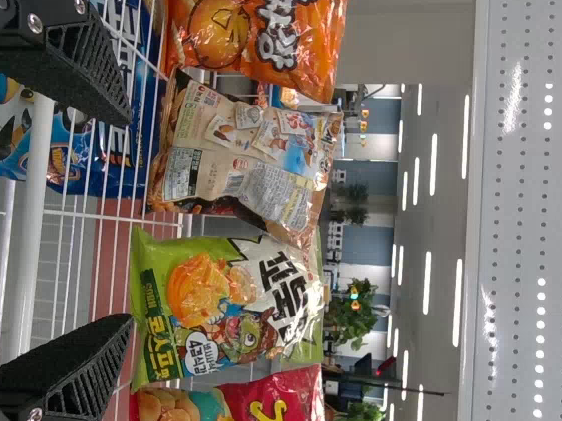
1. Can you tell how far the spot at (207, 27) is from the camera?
Roughly 42.3 centimeters
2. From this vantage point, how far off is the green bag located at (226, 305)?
Roughly 40.7 centimeters
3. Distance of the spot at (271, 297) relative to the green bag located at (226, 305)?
Roughly 5.3 centimeters
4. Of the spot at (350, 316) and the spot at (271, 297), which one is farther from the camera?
The spot at (350, 316)
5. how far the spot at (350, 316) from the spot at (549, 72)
Roughly 787.5 centimeters
